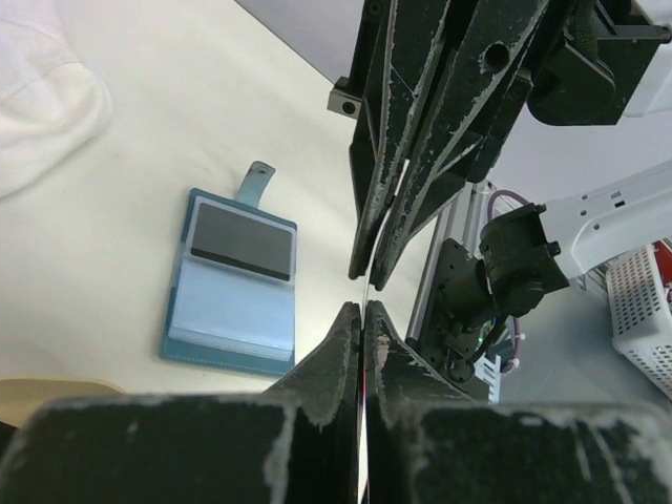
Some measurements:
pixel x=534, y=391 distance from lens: 53cm
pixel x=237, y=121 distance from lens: 49cm
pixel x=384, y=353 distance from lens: 10cm
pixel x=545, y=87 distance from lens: 23cm
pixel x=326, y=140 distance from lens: 56cm
